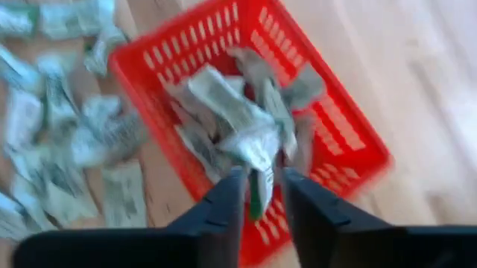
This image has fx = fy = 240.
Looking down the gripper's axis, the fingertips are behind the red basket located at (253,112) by 58 millimeters.
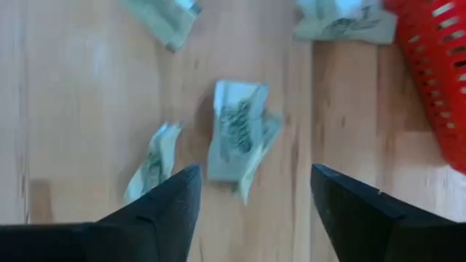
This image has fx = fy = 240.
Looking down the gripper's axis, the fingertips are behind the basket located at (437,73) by 40 millimeters.
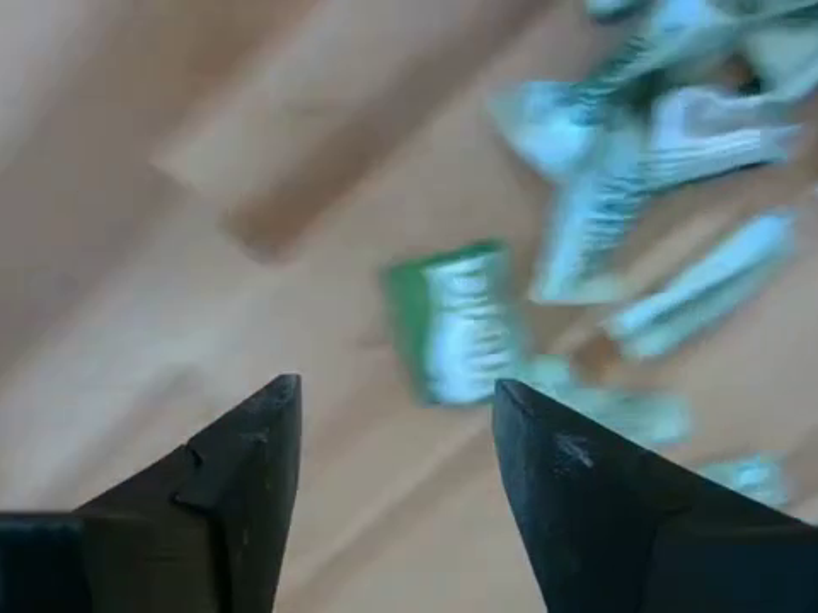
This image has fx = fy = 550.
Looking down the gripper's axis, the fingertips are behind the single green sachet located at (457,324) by 64 millimeters.
